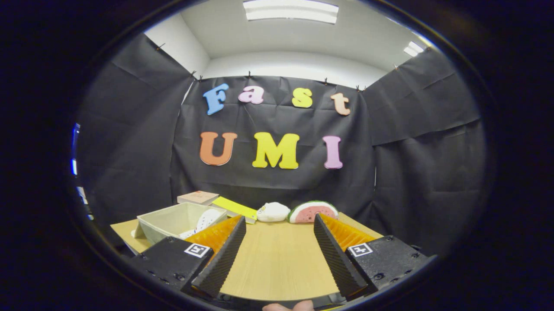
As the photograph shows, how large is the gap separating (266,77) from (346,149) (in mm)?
1097

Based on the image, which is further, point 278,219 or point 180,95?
point 180,95

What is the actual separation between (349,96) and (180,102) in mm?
1719

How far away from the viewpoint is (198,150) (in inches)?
41.58

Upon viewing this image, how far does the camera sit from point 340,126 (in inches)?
43.24

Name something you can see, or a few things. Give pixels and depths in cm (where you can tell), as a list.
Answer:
- wooden desk (277, 259): 30.6 cm
- white shoe (207, 219)
- watermelon-slice toy (312, 211): 68.7 cm
- yellow sheet (236, 207): 70.3 cm
- small white plush (272, 212): 69.1 cm
- flat tan box (198, 197): 68.0 cm

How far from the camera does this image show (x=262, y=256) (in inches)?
12.48

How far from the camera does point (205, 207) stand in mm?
443

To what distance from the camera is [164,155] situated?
91.0 cm

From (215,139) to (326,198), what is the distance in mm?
1060

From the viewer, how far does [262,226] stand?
0.579 metres

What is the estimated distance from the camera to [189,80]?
1.075 meters

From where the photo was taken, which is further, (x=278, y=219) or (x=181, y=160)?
(x=181, y=160)

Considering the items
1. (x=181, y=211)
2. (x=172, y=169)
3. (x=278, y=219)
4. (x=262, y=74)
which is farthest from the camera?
(x=262, y=74)

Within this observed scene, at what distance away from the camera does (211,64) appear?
1327 mm

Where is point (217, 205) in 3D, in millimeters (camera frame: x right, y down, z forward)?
(-345, 291, 655)

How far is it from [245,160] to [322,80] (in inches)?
47.58

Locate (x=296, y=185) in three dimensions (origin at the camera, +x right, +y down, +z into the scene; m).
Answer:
(0.113, 0.229, 1.025)
